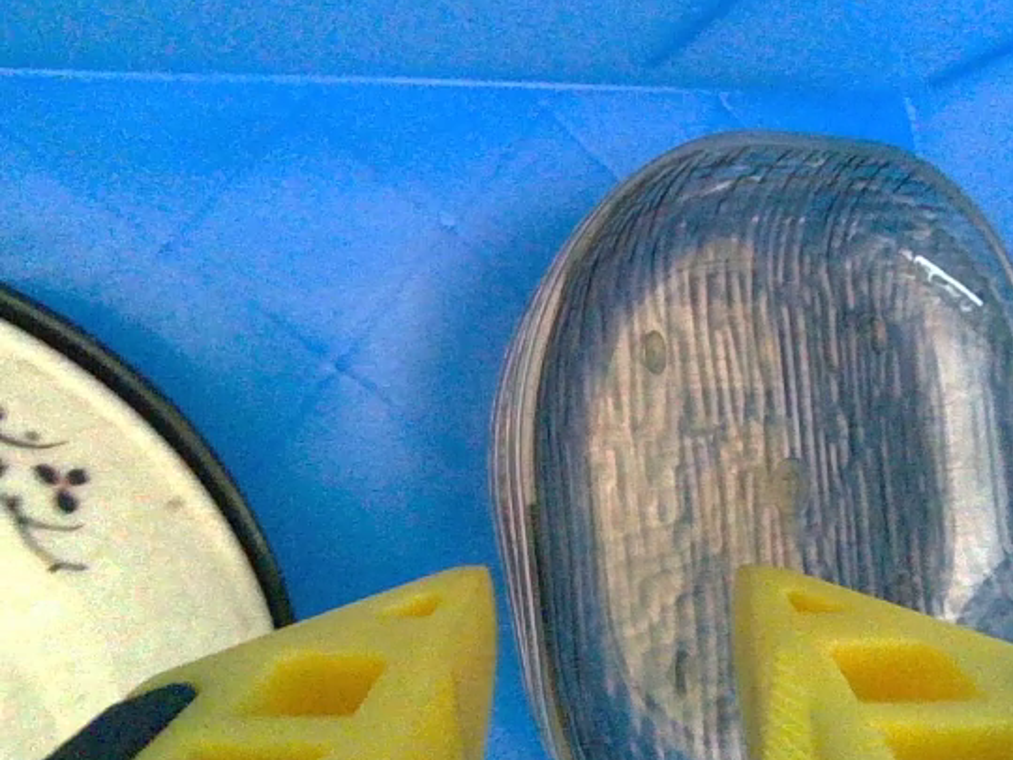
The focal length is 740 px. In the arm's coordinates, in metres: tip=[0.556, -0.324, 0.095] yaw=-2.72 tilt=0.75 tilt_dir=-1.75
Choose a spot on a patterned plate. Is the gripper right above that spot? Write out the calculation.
Patterned plate: at (139, 565)
Spot straight below the gripper: (516, 564)
Gap right in the picture: about -0.056 m
Gap up in the picture: about 0.003 m
Picture right, in the arm's axes = (cos(yaw), sin(yaw)) = (cos(-2.72), sin(-2.72)) = (-0.912, -0.409)
Picture up, in the arm's axes = (-sin(yaw), cos(yaw)) = (0.409, -0.912)
Move = gap right * picture right + gap up * picture up = -0.056 * (-0.912, -0.409) + 0.003 * (0.409, -0.912) = (0.052, 0.020) m
Goal = tip + move = (0.556, -0.324) + (0.052, 0.020) = (0.608, -0.304) m
Length of the move = sqrt(0.052^2 + 0.020^2) = 0.056 m
Lined up (within 0.02 m)? 0.056 >= 0.02, so no
